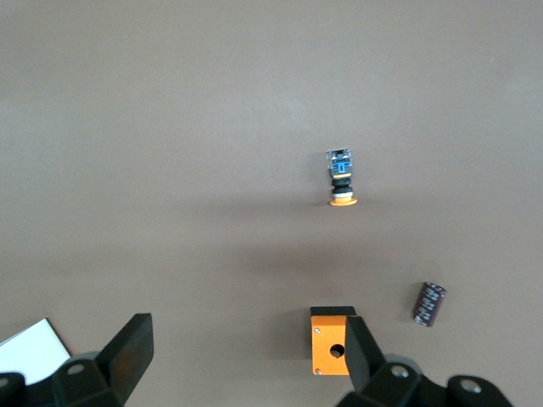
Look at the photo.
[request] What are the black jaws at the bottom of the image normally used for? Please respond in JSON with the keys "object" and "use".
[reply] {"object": "black gripper jaws", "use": "grasping and holding objects"}
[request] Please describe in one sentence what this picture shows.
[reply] The picture shows a plain grey surface with a few small items on it, viewed from above with black gripper fingers along the lower edge.
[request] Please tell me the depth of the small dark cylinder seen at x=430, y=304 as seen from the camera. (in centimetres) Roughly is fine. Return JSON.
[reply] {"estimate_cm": 49}
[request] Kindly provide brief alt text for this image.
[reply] Small parts on a grey surface
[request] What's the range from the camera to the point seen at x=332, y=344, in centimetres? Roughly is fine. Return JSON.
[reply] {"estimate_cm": 47}
